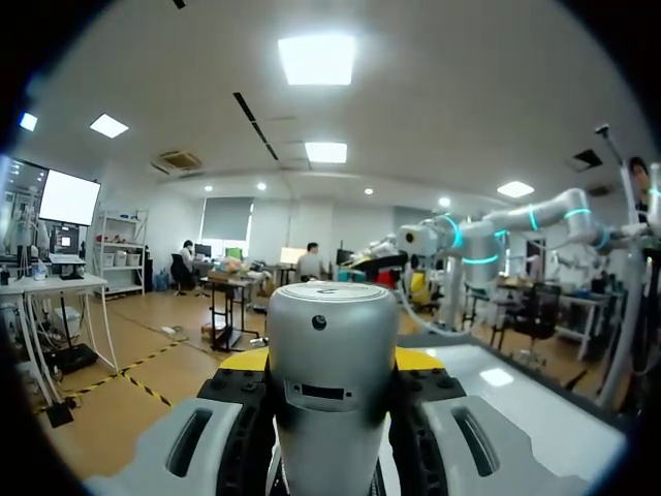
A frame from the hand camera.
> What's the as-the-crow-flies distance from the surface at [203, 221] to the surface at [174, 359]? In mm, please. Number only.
4001
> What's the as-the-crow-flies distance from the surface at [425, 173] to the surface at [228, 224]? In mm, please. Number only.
4287
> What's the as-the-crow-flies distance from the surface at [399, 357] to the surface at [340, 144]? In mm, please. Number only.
3173
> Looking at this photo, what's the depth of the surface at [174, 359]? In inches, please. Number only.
56.3
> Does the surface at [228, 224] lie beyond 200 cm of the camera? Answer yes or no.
Yes.
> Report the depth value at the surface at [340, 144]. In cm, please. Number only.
281.4
